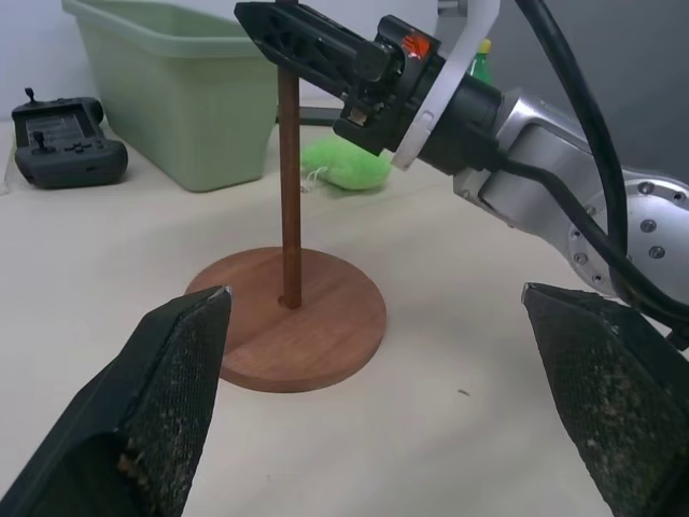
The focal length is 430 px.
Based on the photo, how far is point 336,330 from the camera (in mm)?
279

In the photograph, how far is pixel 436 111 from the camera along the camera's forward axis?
0.178 m

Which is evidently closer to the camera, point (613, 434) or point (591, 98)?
point (613, 434)

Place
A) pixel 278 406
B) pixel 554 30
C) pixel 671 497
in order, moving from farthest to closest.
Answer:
1. pixel 278 406
2. pixel 554 30
3. pixel 671 497

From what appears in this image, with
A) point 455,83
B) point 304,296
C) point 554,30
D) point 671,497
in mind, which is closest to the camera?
point 671,497

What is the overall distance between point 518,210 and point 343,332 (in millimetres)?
135

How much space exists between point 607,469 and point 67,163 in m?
0.466

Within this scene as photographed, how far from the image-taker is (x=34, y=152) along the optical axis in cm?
39.5

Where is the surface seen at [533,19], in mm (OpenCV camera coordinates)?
(59, -75, 132)

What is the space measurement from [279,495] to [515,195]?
0.177 meters

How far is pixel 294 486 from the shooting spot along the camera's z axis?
202 millimetres

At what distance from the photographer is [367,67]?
165 mm

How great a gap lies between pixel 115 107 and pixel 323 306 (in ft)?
1.238

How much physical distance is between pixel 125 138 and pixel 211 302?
19.81 inches

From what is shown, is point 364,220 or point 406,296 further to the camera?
point 364,220

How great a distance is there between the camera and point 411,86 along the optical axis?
181 mm

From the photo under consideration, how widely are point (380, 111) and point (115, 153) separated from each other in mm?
333

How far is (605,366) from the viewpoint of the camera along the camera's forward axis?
2.80 inches

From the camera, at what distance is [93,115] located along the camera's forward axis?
19.28 inches

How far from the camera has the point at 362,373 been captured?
26.5cm

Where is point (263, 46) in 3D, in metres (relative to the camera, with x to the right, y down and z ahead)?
(-0.038, -0.099, 0.197)

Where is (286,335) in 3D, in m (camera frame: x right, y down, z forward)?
(-0.036, 0.048, 0.269)

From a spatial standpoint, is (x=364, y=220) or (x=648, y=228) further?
(x=364, y=220)
